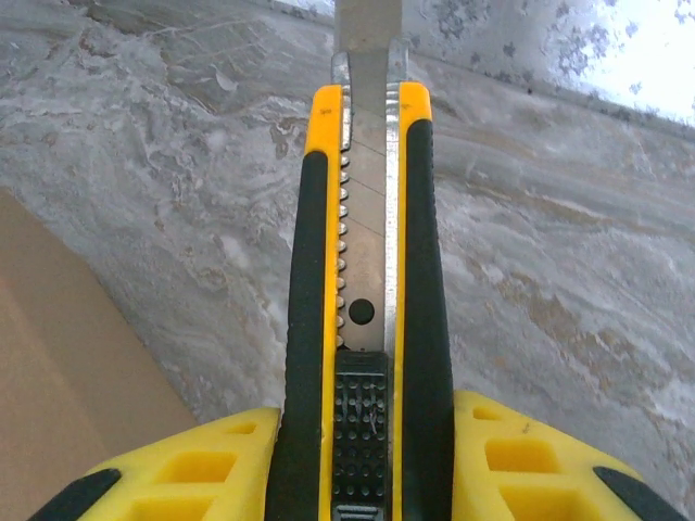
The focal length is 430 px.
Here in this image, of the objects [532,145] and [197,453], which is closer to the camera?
[197,453]

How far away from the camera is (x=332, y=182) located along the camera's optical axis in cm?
9.2

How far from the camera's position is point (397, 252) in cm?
8.6

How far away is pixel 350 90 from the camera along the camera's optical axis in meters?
0.099

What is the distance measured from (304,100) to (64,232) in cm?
22.3

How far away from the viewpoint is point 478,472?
6.1 centimetres

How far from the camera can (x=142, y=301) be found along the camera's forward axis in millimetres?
292

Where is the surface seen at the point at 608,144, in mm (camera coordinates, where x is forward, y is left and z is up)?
(364, -225, 101)

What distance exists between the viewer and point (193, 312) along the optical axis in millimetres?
289

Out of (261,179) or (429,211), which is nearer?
(429,211)

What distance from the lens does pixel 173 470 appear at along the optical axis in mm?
66

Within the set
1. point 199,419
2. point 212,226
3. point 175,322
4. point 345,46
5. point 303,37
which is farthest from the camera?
point 303,37

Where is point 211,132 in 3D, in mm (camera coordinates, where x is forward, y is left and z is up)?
(363, 118, 110)

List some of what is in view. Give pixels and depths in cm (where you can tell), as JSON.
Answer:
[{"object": "box", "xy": [55, 370]}, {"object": "yellow-and-black utility knife", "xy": [365, 272], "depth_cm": 8.9}]

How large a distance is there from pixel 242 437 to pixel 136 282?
0.261m

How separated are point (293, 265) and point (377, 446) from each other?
0.039m

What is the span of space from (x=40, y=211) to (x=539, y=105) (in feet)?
1.407

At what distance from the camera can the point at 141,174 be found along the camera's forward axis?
13.44 inches
